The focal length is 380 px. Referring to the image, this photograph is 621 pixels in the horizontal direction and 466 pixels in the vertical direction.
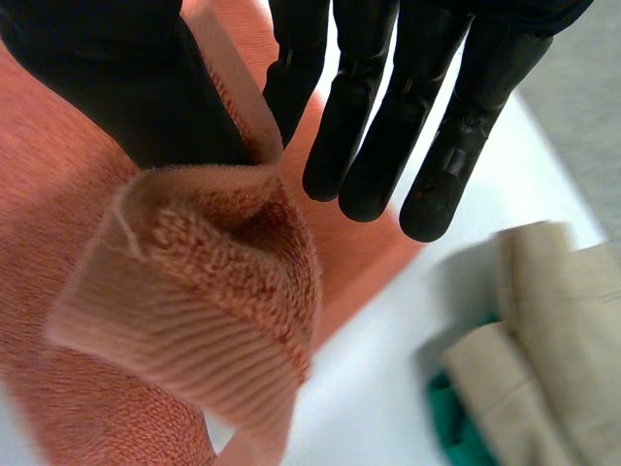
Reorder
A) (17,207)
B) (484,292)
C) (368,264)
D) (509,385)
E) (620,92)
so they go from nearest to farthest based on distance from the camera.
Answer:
(17,207), (509,385), (368,264), (484,292), (620,92)

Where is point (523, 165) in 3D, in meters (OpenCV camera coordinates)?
(0.258, -0.077, 0.453)

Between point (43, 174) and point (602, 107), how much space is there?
594 millimetres

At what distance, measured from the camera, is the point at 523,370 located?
0.19 m

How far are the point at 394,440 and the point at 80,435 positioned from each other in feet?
0.53

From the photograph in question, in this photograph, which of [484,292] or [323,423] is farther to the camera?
[484,292]

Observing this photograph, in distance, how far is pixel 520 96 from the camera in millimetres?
535

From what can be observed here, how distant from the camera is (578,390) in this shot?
17.5 centimetres

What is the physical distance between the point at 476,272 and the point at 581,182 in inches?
12.98

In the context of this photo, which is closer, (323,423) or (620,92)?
(323,423)

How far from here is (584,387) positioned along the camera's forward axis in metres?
0.17

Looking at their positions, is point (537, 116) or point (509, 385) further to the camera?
point (537, 116)

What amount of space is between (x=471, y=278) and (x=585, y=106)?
13.81 inches

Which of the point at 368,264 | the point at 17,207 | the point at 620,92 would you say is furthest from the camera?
the point at 620,92

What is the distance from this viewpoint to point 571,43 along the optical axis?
1.561 ft

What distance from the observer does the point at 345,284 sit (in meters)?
0.24

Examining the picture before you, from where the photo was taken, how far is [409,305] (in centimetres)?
26.1

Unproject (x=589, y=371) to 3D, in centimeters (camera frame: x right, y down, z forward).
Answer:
(13.0, 6.5, 17.5)

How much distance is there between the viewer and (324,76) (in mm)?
298

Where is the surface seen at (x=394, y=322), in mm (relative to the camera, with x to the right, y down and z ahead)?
(57, 60, 248)

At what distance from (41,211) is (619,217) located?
2.086ft

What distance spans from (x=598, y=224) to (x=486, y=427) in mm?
473

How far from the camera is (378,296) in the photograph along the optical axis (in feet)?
0.82
